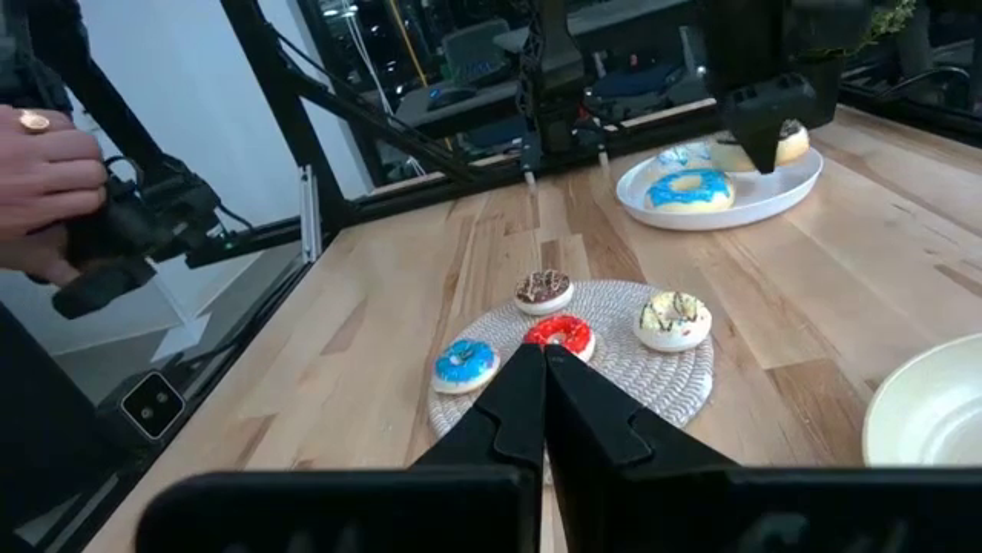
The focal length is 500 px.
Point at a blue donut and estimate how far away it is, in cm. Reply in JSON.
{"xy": [663, 194], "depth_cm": 47.5}
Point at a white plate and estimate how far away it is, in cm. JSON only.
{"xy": [772, 192], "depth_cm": 46.8}
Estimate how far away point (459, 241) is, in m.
0.60
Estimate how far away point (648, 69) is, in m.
2.64
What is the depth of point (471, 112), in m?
1.05
